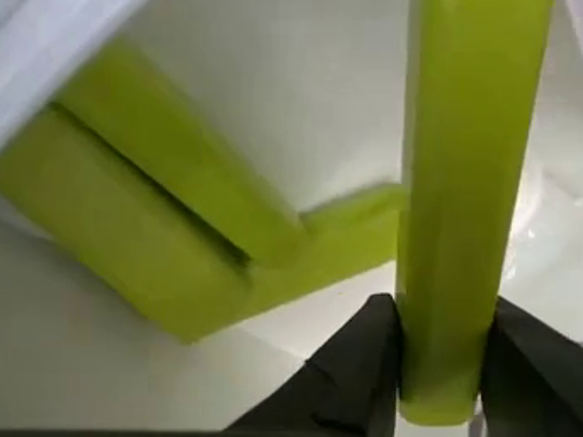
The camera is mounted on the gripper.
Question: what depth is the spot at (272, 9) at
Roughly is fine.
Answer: 145 millimetres

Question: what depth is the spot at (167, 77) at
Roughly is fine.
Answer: 148 millimetres

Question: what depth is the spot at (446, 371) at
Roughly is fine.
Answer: 89 millimetres

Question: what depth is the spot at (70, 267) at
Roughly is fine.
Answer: 161 millimetres

